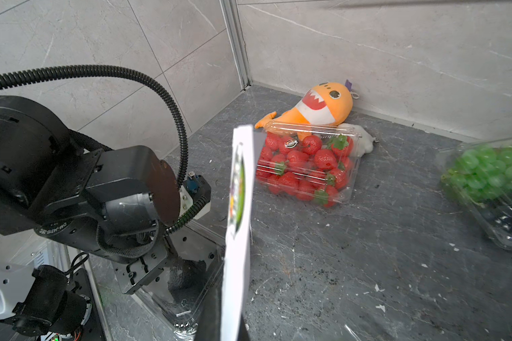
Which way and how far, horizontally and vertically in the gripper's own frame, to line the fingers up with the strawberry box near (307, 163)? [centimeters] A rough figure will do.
16cm right, then 10cm down
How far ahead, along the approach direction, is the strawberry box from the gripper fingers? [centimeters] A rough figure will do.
34cm
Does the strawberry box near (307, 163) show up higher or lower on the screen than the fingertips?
higher
